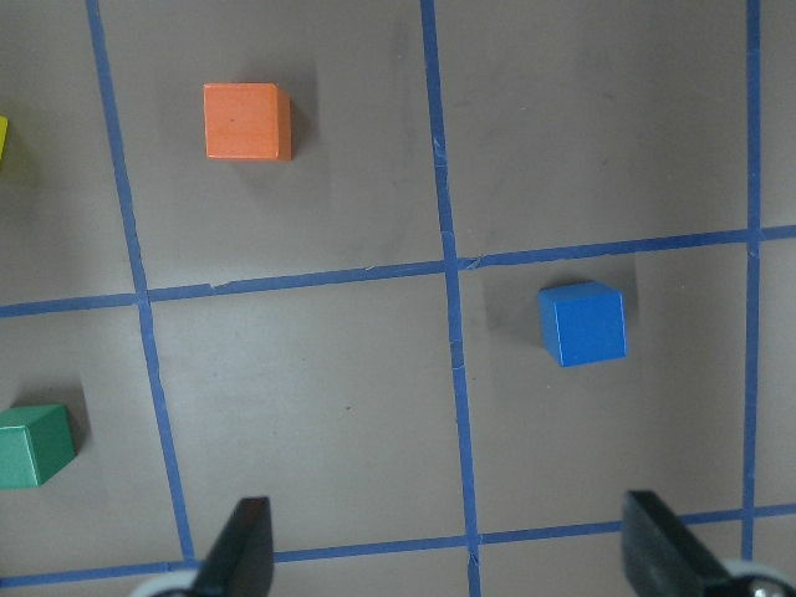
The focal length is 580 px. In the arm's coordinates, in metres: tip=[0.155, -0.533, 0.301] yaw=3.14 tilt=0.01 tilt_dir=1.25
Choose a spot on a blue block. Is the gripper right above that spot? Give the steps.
Blue block: pixel (581, 316)
Going straight down, the gripper lands at: (417, 326)
Error right in the picture ≈ 0.115 m
Error up in the picture ≈ 0.013 m
Picture right, in the arm's axes = (cos(yaw), sin(yaw)) = (cos(3.14), sin(3.14)) = (-1.000, 0.002)
Picture up, in the arm's axes = (-sin(yaw), cos(yaw)) = (-0.002, -1.000)
Move = error right * picture right + error up * picture up = 0.115 * (-1.000, 0.002) + 0.013 * (-0.002, -1.000) = (-0.115, -0.013) m
New position = tip + move = (0.155, -0.533) + (-0.115, -0.013) = (0.040, -0.546) m
Distance to move = sqrt((-0.115)^2 + (-0.013)^2) = 0.116 m
Lined up (within 0.02 m)? 0.116 >= 0.02, so no
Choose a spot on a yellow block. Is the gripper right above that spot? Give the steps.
Yellow block: pixel (4, 121)
Going straight down, the gripper lands at: (417, 326)
Error right in the picture ≈ -0.303 m
Error up in the picture ≈ 0.165 m
Picture right, in the arm's axes = (cos(yaw), sin(yaw)) = (cos(3.14), sin(3.14)) = (-1.000, 0.002)
Picture up, in the arm's axes = (-sin(yaw), cos(yaw)) = (-0.002, -1.000)
Move = error right * picture right + error up * picture up = -0.303 * (-1.000, 0.002) + 0.165 * (-0.002, -1.000) = (0.303, -0.166) m
New position = tip + move = (0.155, -0.533) + (0.303, -0.166) = (0.458, -0.699) m
Distance to move = sqrt(0.303^2 + (-0.166)^2) = 0.345 m
Lined up (within 0.02 m)? 0.345 >= 0.02, so no
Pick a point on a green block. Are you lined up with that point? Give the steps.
Green block: pixel (37, 448)
Going straight down, the gripper lands at: (417, 326)
Error right in the picture ≈ -0.290 m
Error up in the picture ≈ -0.080 m
Picture right, in the arm's axes = (cos(yaw), sin(yaw)) = (cos(3.14), sin(3.14)) = (-1.000, 0.002)
Picture up, in the arm's axes = (-sin(yaw), cos(yaw)) = (-0.002, -1.000)
Move = error right * picture right + error up * picture up = -0.290 * (-1.000, 0.002) + (-0.080) * (-0.002, -1.000) = (0.290, 0.079) m
New position = tip + move = (0.155, -0.533) + (0.290, 0.079) = (0.445, -0.454) m
Distance to move = sqrt(0.290^2 + 0.079^2) = 0.301 m
Lined up (within 0.02 m)? 0.301 >= 0.02, so no
